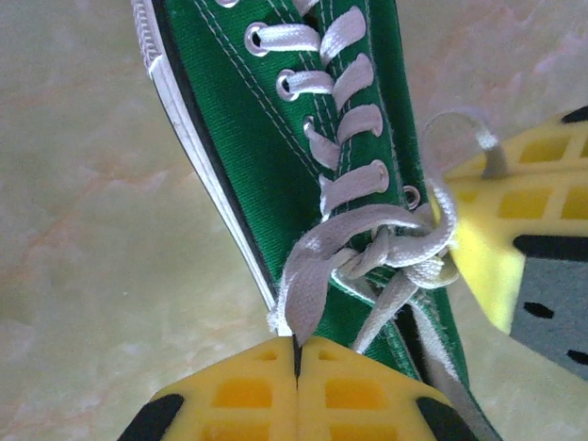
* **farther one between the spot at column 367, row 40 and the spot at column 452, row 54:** The spot at column 452, row 54.
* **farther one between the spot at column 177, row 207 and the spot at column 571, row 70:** The spot at column 571, row 70.
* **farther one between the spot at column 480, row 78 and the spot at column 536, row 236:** The spot at column 480, row 78.
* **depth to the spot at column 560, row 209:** 77 mm.
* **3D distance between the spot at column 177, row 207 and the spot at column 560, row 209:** 120 mm.
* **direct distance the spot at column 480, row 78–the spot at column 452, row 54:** 19 mm.
